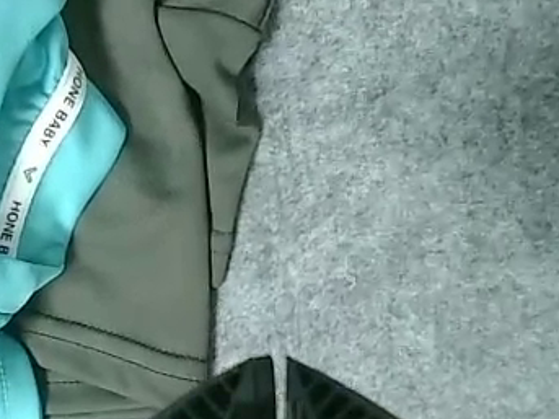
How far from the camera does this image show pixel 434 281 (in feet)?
0.735

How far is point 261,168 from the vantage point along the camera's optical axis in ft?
0.781

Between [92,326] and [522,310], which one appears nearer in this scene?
[522,310]

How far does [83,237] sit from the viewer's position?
9.78 inches

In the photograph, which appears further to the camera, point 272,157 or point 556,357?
point 272,157

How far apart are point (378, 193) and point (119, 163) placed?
0.275 feet

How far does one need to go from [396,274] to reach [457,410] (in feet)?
0.150

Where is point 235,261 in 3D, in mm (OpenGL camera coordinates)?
(-14, -17, -240)

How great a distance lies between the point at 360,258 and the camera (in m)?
0.230

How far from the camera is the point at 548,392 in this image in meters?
0.215

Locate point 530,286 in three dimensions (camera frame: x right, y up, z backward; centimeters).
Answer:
(7.6, -2.3, -21.7)

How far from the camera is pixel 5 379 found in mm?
246

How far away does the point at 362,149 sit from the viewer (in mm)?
230

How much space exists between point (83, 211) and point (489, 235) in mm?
131

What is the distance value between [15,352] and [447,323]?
143 mm

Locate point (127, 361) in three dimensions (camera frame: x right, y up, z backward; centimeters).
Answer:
(-5.0, -5.0, -24.3)

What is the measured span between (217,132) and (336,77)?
4.1 centimetres

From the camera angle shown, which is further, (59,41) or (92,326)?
(92,326)

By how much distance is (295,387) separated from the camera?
12.2 cm

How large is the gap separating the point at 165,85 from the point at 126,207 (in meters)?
0.041

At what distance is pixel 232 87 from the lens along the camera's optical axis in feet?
0.734
